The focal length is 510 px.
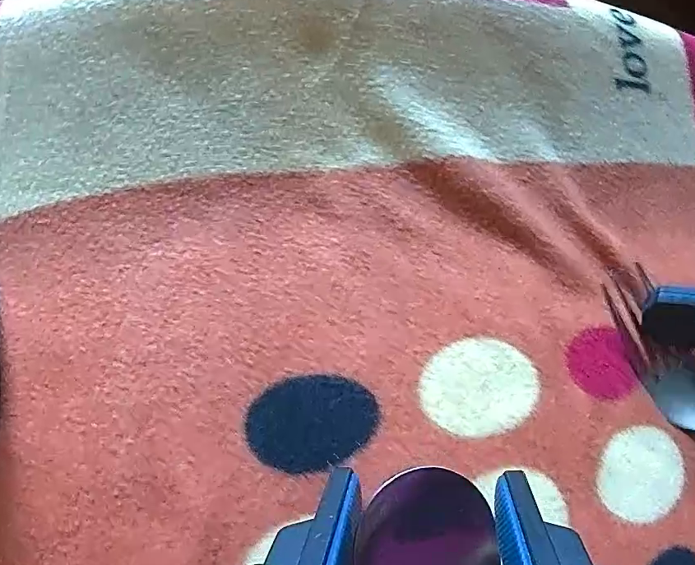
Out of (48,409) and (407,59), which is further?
(407,59)

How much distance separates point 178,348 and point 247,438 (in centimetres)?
3.4

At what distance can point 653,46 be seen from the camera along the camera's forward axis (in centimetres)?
21.9

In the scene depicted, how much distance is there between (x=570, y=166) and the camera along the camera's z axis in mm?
201

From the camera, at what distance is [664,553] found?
4.70 inches

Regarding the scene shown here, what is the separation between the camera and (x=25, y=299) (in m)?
0.14

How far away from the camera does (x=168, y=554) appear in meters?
0.11

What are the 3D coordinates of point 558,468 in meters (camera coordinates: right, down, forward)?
(0.062, 0.054, 0.134)

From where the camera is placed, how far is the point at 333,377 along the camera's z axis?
0.14m

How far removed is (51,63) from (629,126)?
25.2 centimetres

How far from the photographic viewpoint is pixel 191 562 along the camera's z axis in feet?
0.36

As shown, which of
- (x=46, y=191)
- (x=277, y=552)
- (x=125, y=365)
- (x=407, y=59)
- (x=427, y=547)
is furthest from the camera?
(x=407, y=59)

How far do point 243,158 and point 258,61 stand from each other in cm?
4.0

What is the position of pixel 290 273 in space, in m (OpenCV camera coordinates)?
(-0.018, -0.003, 0.160)

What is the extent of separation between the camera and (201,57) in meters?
0.17

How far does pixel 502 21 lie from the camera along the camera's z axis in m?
0.20

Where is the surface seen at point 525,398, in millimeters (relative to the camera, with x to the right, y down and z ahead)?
(54, 35, 146)

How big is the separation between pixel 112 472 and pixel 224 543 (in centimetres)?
3.6

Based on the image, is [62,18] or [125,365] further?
[62,18]

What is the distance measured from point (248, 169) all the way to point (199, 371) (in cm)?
7.4

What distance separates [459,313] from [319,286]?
0.04 metres

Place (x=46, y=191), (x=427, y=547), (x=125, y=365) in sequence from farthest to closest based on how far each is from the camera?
(x=46, y=191)
(x=125, y=365)
(x=427, y=547)

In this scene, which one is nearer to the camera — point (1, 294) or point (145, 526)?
point (145, 526)
